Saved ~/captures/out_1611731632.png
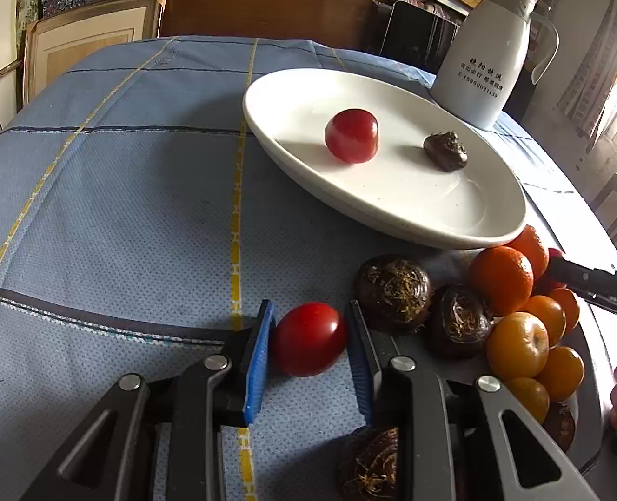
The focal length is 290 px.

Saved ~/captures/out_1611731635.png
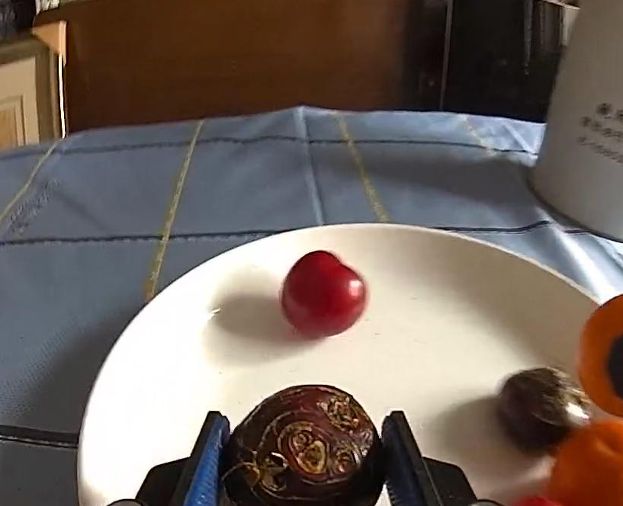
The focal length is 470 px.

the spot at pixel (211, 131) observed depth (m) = 0.473
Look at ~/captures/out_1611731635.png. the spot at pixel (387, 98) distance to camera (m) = 1.090
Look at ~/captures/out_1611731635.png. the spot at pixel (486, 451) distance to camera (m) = 0.178
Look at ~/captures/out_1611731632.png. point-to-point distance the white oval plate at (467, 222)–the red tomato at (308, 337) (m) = 0.160
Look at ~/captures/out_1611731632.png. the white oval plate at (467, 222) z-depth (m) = 0.193
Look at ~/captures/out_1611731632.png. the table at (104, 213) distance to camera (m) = 0.139
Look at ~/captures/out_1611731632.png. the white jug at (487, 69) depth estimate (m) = 0.327
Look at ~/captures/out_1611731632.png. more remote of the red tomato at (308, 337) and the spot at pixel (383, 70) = spot at pixel (383, 70)
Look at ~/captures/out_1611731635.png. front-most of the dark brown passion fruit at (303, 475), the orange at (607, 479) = dark brown passion fruit
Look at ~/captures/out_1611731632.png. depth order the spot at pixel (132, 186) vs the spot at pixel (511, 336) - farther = spot at pixel (132, 186)
